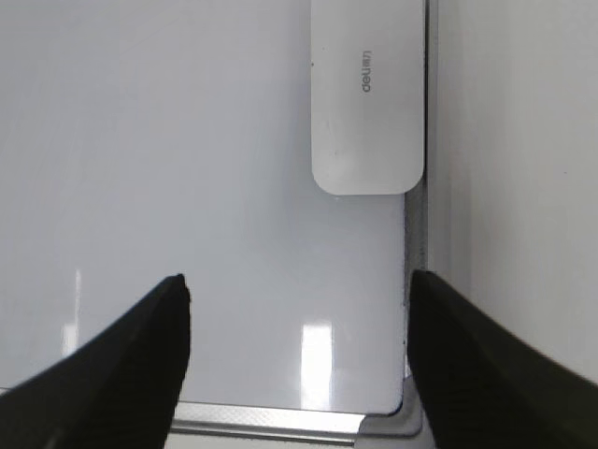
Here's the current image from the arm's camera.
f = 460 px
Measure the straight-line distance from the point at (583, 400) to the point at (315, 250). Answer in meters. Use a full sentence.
The real-world distance between the point at (583, 400) and the point at (315, 250) is approximately 0.21 m.
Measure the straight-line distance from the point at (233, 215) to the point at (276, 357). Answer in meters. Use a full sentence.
The real-world distance between the point at (233, 215) and the point at (276, 357) is approximately 0.09 m.
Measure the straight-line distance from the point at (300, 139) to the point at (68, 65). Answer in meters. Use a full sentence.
The real-world distance between the point at (300, 139) and the point at (68, 65) is approximately 0.17 m.
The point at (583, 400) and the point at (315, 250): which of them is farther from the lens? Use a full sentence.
Ranking the point at (583, 400) and the point at (315, 250) by depth, the farther comes out as the point at (315, 250).
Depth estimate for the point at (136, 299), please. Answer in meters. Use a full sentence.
The range from the camera to the point at (136, 299) is 0.29 m.
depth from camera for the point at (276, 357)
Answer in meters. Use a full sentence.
The range from the camera to the point at (276, 357) is 0.28 m.
